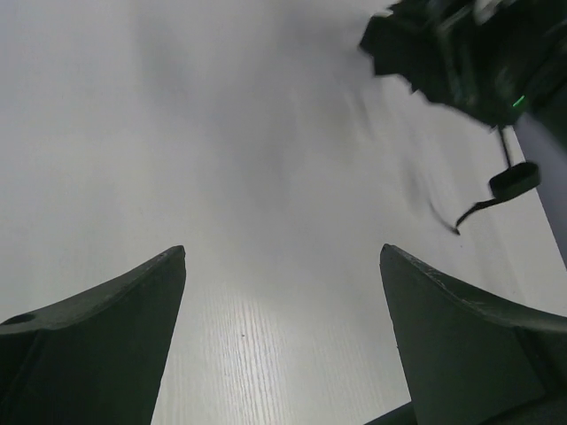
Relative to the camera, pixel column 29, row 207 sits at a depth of 10.2 in.
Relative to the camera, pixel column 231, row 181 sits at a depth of 13.8 in.
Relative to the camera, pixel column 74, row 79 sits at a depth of 12.0 in.
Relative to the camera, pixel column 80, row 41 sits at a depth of 12.5 in.
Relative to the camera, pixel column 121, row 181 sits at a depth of 11.8 in.
